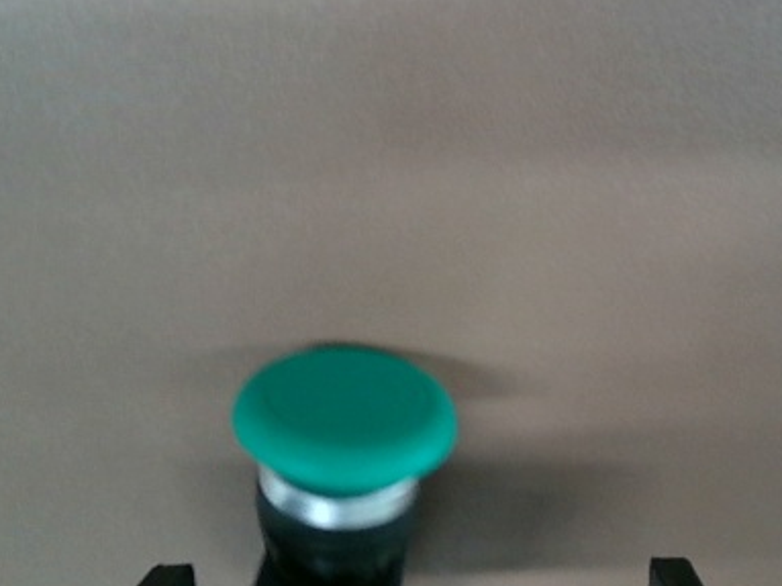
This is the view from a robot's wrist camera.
Judging by the wrist camera, the tool tip reaches alignment with the green cap by moving up.
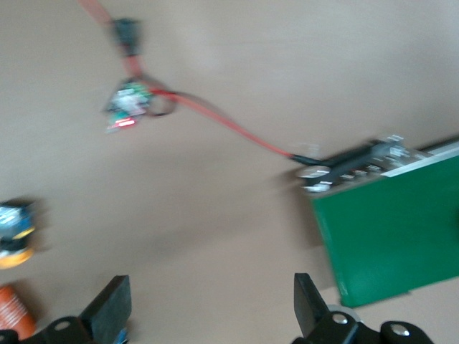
Judging by the wrist camera, the tool tip reaches alignment with the orange cylinder by moving down.
